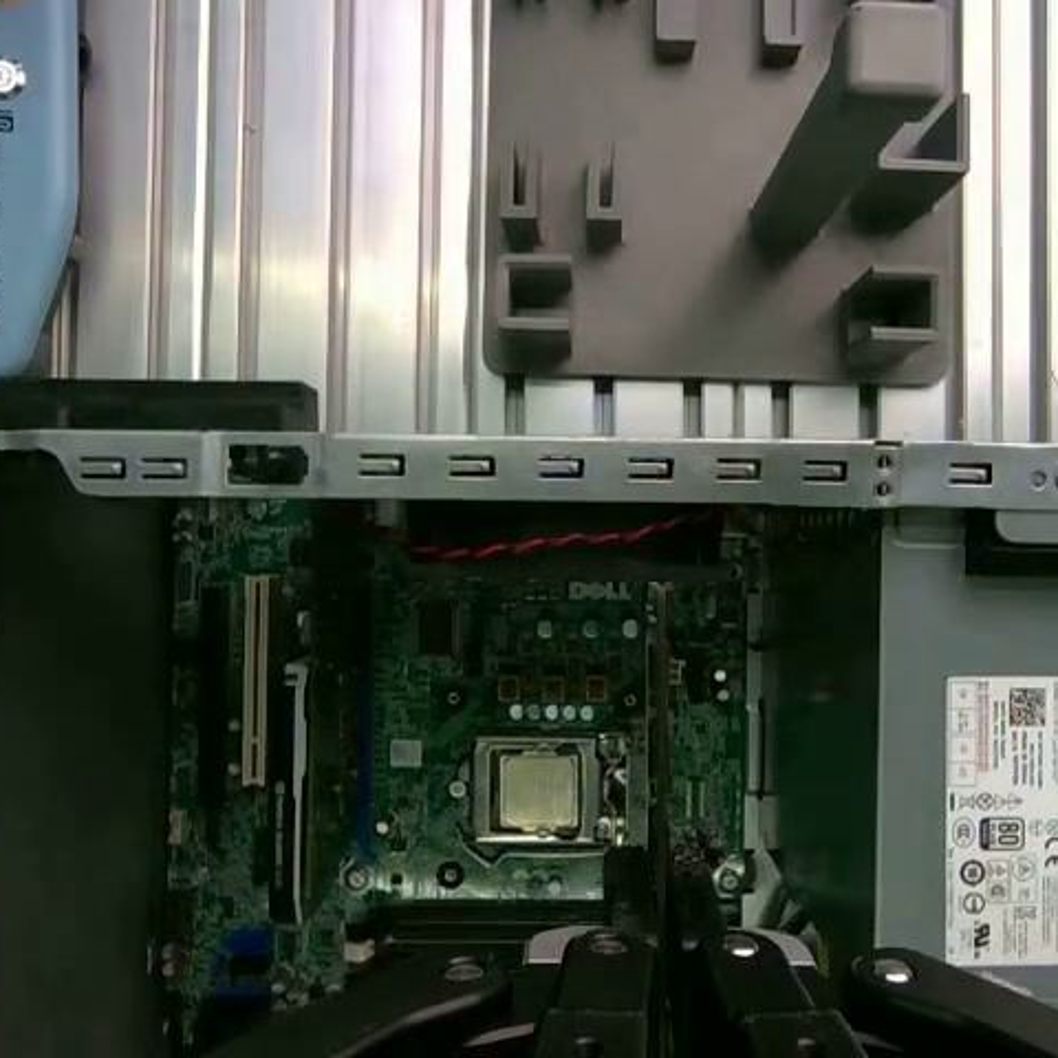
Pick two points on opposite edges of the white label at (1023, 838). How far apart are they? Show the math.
Real size: about 7.7 cm
Edges: (1023, 677), (1023, 964)
Size in pixels = 964 - 677 = 287 px
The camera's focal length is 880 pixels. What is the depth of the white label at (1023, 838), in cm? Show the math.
Distance from the camera = focal length * real size / size in pixels = 880 * 7.7 / 287 = 23.6 cm
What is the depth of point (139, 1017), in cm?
34.0
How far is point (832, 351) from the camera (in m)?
0.386
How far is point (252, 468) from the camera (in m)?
0.214
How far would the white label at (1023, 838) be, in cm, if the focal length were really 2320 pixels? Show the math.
Distance from the camera = focal length * real size / size in pixels = 2320 * 7.7 / 287 = 62.2 cm
